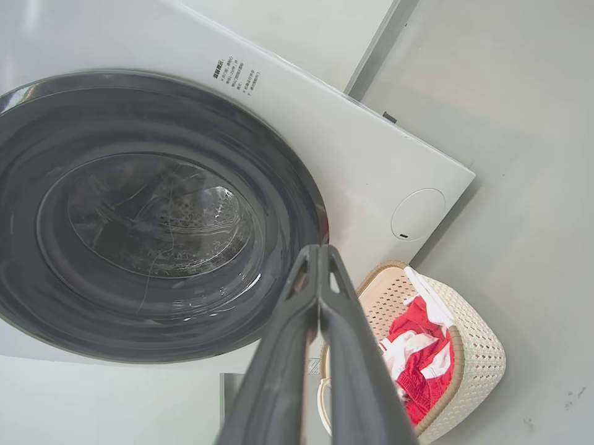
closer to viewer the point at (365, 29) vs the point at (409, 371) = point at (409, 371)
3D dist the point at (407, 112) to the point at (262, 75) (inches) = 21
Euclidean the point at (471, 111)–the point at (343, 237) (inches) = 14
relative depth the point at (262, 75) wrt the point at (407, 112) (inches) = -16
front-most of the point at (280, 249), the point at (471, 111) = point at (280, 249)
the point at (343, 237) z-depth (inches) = 20
